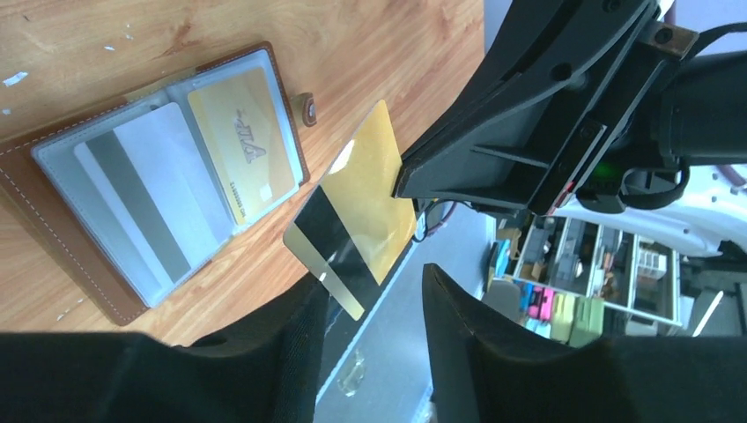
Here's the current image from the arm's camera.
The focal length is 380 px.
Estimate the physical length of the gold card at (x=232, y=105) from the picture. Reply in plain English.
In the real world, the longest dimension of the gold card at (x=232, y=105) is about 8 centimeters.
